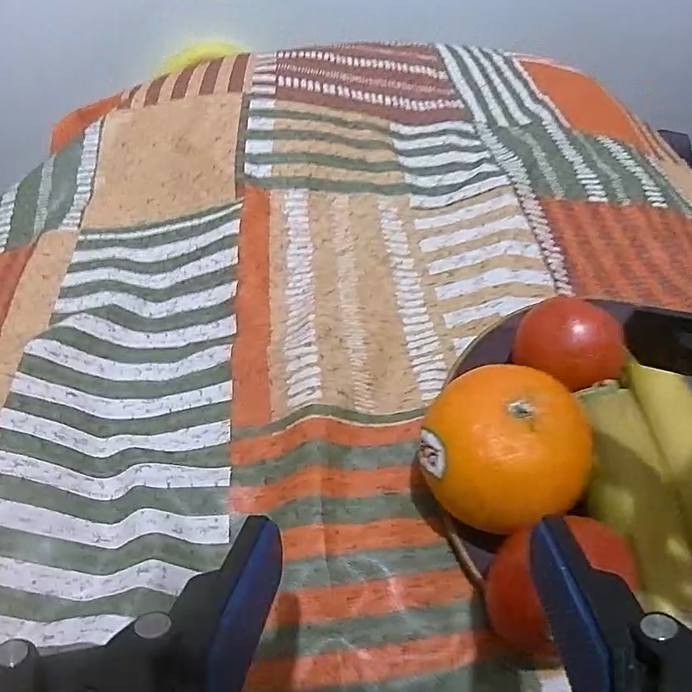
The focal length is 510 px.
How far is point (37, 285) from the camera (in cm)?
25.4
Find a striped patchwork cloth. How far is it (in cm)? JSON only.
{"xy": [219, 310], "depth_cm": 26.6}
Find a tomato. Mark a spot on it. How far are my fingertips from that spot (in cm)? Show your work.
Where the fingertips would meet: at (407, 529), depth ≈ 13.1 cm
Tomato: at (571, 340), depth ≈ 20.8 cm
Forward = object depth - fingertip depth = 20.8 - 13.1 = 7.7 cm
Right of the fingertips ≈ 6.9 cm
Down from the fingertips ≈ -5.8 cm
Distance = sqrt(forward^2 + right^2 + down^2) = sqrt(7.7^2 + 6.9^2 + (-5.8)^2) = 11.9 cm
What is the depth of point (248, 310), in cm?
26.5
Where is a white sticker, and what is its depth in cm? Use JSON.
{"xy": [431, 449], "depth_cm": 17.2}
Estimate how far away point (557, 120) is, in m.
0.436
